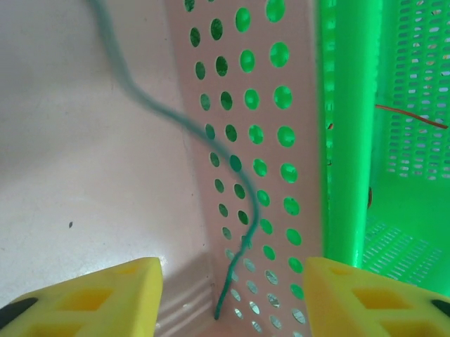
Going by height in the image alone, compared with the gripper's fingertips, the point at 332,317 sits lower.
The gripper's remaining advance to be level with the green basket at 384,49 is 226 millimeters.
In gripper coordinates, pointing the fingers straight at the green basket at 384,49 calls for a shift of 150 millimeters to the right and 62 millimeters up.
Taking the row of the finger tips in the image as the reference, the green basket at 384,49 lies above it.
